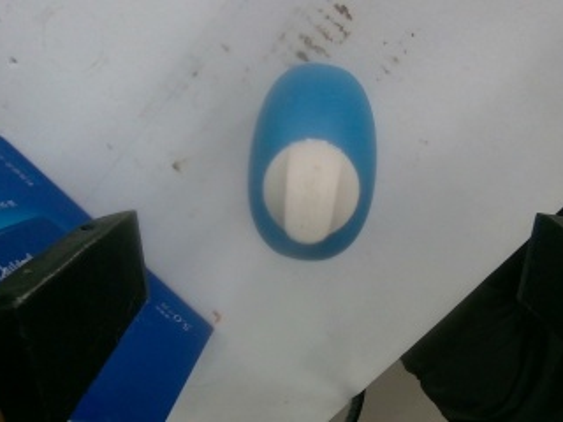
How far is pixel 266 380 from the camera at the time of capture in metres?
0.348

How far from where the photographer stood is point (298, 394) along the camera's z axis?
349mm

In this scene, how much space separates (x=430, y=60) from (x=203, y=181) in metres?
0.205

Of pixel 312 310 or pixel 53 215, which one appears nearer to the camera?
pixel 53 215

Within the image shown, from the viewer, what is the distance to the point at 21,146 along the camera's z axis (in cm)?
32.5

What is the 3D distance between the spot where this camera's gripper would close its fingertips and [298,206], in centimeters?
1.5

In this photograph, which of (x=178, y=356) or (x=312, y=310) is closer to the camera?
(x=178, y=356)

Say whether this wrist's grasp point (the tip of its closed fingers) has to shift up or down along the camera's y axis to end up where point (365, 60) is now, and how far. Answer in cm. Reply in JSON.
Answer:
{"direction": "up", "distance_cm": 12.4}

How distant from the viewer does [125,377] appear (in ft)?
0.760

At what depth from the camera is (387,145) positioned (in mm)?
305

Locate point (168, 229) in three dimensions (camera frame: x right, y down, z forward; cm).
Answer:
(-9.7, 1.6, 32.9)

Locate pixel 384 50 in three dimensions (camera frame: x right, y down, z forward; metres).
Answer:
(0.080, -0.126, 0.293)

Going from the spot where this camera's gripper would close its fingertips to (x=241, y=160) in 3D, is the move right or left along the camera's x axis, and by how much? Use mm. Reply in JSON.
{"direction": "left", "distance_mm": 46}

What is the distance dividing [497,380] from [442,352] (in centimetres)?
6.7

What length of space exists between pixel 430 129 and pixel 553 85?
99mm

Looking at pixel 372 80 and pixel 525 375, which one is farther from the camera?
pixel 525 375

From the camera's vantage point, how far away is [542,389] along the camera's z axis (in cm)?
42.8

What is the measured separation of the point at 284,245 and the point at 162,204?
21.2 centimetres

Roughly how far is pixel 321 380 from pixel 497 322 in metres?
0.247

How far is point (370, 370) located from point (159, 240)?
0.722 ft

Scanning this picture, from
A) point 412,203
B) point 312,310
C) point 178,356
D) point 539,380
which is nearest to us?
point 178,356

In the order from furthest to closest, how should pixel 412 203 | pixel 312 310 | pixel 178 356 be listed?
pixel 312 310
pixel 412 203
pixel 178 356

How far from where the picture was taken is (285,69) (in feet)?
0.987

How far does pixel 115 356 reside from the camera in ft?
0.779

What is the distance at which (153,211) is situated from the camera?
327 millimetres

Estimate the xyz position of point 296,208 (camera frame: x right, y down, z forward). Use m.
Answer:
(0.005, -0.001, 0.122)

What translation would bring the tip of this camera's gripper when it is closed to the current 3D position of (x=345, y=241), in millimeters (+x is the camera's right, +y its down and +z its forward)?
(12, 6, 39)
